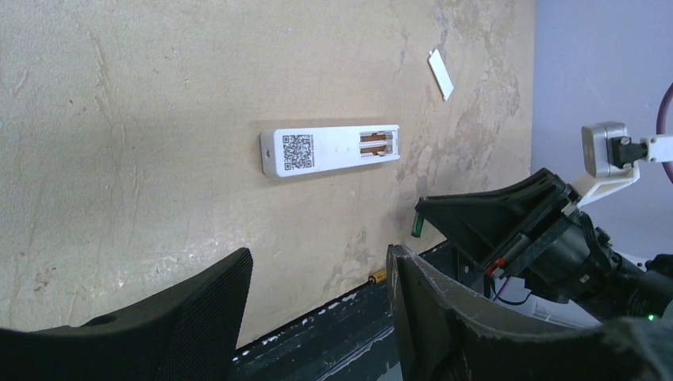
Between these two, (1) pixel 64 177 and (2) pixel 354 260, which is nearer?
(1) pixel 64 177

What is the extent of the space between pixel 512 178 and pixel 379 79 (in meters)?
0.409

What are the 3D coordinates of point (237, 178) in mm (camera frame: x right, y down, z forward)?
(-75, -11, 247)

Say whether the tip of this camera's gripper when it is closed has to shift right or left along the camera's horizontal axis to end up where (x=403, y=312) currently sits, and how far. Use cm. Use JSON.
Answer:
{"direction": "right", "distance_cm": 3.1}

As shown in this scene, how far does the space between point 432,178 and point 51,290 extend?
0.376 metres

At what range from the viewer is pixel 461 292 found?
9.2 cm

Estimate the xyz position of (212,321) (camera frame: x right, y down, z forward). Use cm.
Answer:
(-3.8, 3.7, 9.9)

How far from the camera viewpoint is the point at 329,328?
32.3 centimetres

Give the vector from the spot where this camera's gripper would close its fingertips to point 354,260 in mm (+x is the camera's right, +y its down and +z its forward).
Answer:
(21, 43, 196)

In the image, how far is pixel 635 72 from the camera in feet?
1.943

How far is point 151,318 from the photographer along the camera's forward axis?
7.1 cm

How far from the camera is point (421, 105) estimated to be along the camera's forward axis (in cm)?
40.3

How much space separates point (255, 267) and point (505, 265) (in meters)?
0.213

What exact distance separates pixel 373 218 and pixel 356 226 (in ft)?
0.083

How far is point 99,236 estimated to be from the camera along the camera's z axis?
191mm

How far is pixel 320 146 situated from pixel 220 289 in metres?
0.180

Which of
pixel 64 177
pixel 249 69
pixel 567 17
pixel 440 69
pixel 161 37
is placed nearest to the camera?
pixel 64 177

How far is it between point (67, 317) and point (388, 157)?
267 mm

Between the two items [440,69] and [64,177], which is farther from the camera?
[440,69]

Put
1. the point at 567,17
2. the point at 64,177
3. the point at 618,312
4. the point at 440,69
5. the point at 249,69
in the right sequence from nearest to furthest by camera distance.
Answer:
the point at 64,177, the point at 249,69, the point at 618,312, the point at 440,69, the point at 567,17

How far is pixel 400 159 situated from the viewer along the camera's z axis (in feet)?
1.253

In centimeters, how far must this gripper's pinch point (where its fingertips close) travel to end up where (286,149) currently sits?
12.0

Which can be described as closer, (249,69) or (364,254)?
(249,69)

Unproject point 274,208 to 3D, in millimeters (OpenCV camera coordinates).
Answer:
(-54, 12, 271)

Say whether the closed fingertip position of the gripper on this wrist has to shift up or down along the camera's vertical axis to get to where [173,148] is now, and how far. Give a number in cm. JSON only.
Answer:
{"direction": "up", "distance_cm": 5.3}

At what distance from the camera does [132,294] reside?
0.672 feet

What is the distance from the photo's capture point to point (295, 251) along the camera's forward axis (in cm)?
29.0
